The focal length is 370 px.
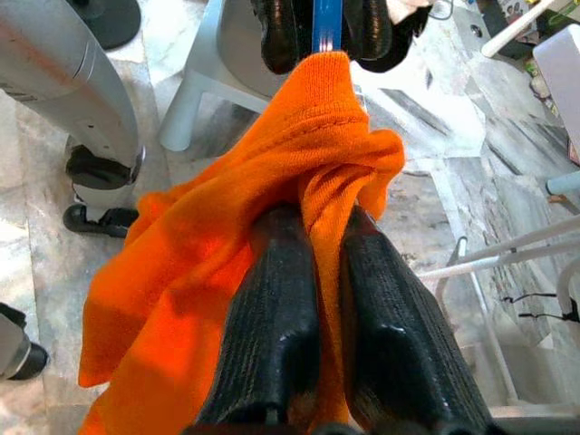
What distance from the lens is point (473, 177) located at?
4.658 feet

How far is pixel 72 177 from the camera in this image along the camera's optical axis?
472mm

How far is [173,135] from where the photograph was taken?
2.943ft

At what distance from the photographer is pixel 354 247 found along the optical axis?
68 millimetres

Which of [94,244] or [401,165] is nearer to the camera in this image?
[401,165]

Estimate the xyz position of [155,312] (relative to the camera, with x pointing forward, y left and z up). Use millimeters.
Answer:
(105, 38, -29)

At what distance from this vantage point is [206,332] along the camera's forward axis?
0.328 ft

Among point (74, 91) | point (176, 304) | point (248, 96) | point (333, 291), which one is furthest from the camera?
point (248, 96)

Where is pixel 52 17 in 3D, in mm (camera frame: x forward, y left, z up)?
(280, 179, 146)

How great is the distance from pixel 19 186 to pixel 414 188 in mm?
1096

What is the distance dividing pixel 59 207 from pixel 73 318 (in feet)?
0.773

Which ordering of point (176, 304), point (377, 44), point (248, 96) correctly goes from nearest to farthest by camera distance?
point (176, 304) < point (377, 44) < point (248, 96)

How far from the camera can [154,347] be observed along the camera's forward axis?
0.332ft

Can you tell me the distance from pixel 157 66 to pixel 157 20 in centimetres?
16.9

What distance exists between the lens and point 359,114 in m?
0.079

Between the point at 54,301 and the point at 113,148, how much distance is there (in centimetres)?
45.1

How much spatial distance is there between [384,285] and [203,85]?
75.6cm

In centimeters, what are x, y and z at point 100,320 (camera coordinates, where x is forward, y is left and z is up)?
(12.1, 6.2, -3.6)

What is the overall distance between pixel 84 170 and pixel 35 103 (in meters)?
0.147

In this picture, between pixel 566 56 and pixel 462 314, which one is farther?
pixel 462 314

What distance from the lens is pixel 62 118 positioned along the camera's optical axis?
35.8 centimetres

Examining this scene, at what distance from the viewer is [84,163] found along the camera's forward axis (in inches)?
18.08

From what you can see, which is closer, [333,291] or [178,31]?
[333,291]
